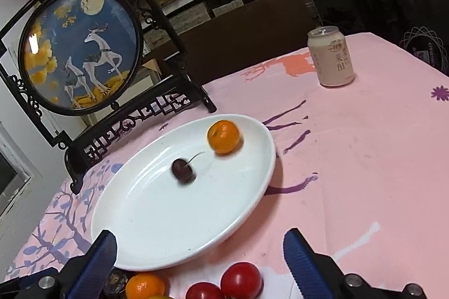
> Measure the width of the orange citrus at (223, 134) from the image. Use a full sentence.
The orange citrus at (223, 134) is roughly 0.04 m across.
> how far between the orange citrus at (223, 134) and the red tomato at (243, 282)
Use a full sentence.
Measured in 3D, the distance from the orange citrus at (223, 134) to the red tomato at (243, 282) is 0.19 m.
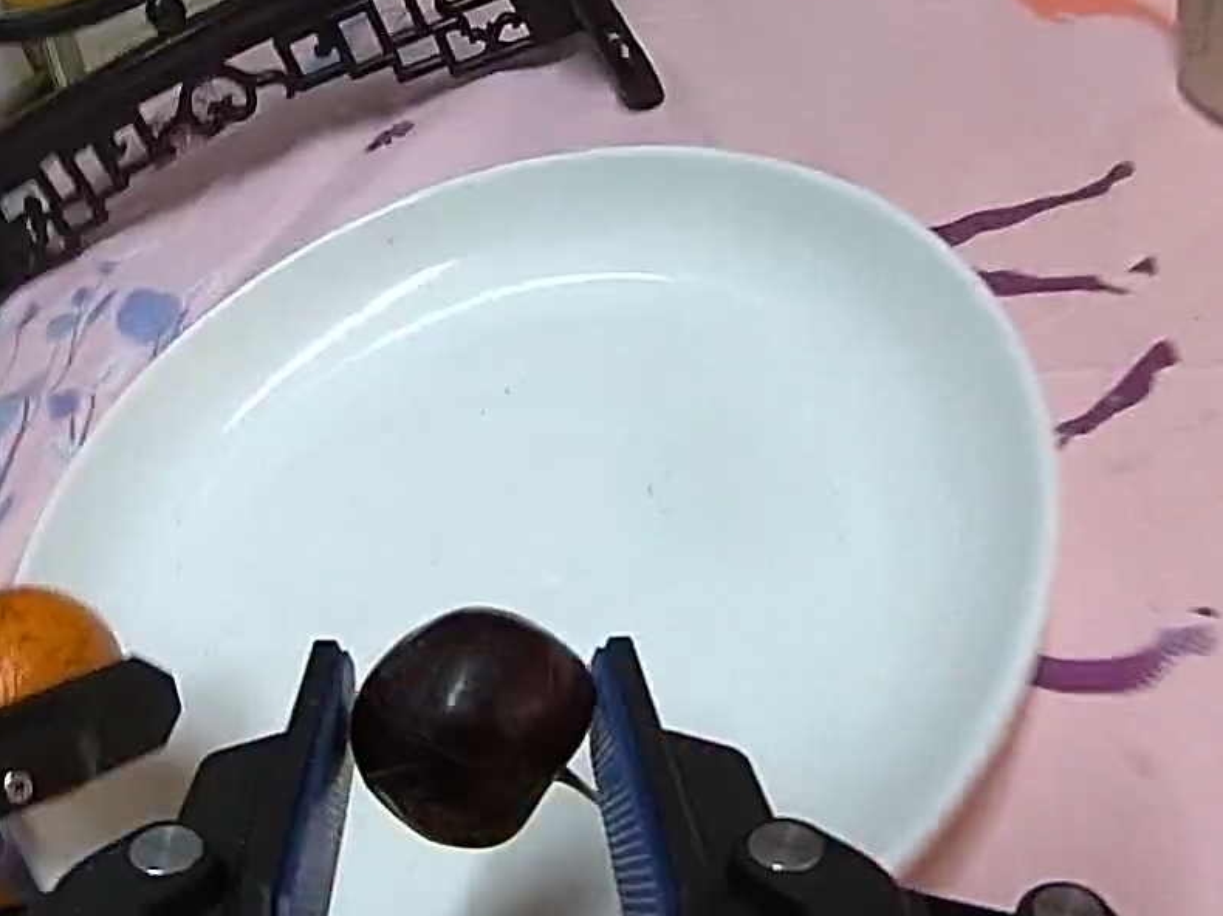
> how far between the dark cherry at (471, 714) and the white plate at (703, 406)
Use a full sentence.
Measured in 3D, the distance from the dark cherry at (471, 714) to the white plate at (703, 406) is 0.15 m.
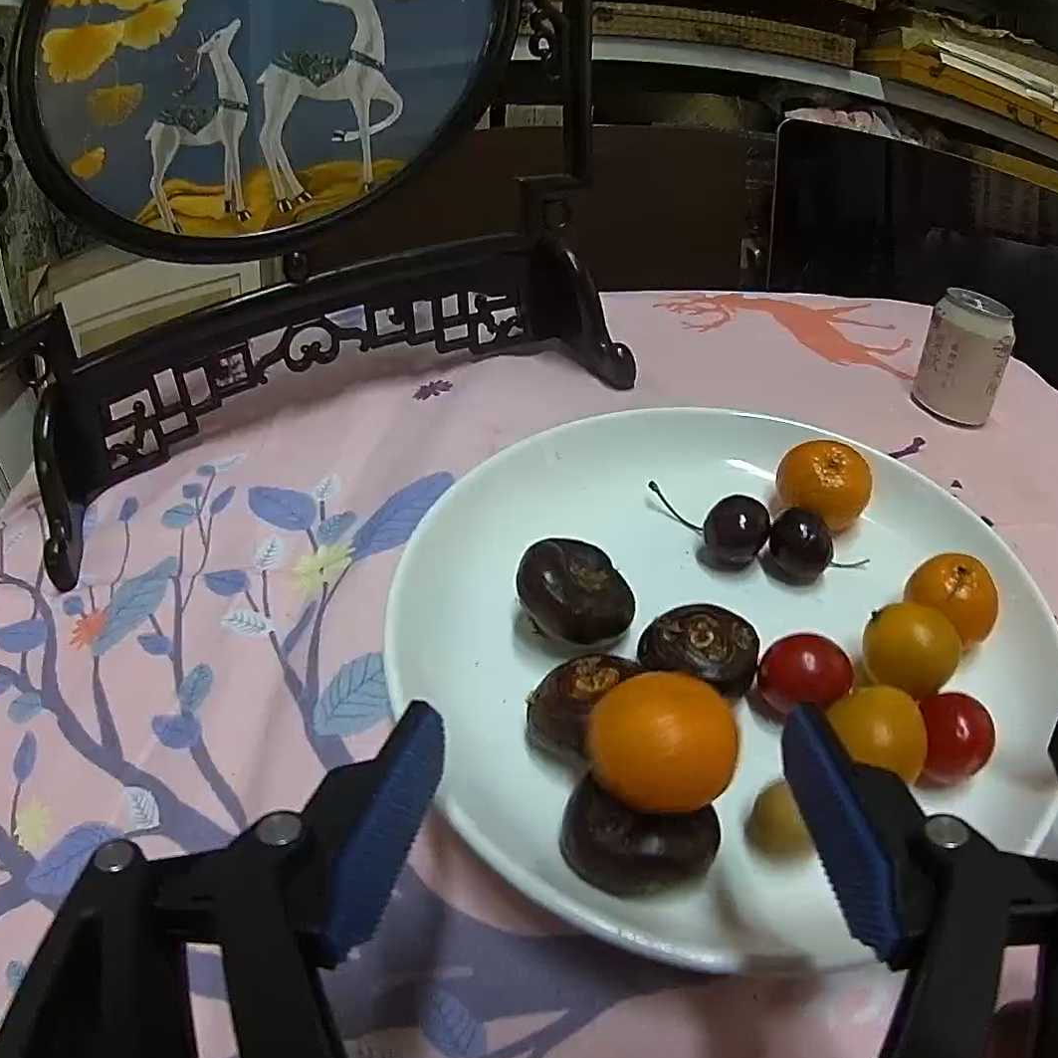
> how far between the white plate at (458, 648) and the drink can at (966, 356)
Use a full sentence.
Measured in 3D, the distance from the white plate at (458, 648) to the drink can at (966, 356) is 0.37 m.
